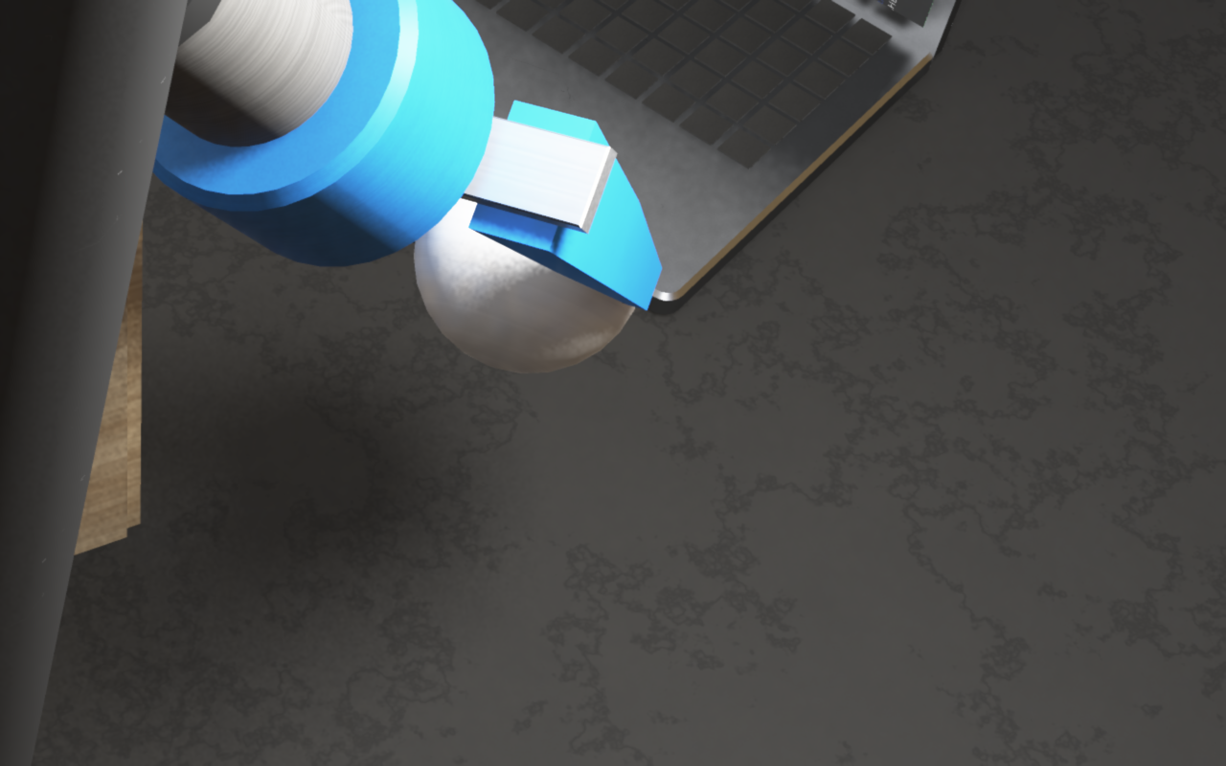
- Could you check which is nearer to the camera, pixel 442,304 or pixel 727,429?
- pixel 442,304
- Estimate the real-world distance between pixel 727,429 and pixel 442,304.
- 25.4 cm
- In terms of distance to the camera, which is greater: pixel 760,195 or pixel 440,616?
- pixel 760,195
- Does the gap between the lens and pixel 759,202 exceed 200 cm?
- no
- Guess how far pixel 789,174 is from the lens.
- 100.6 cm
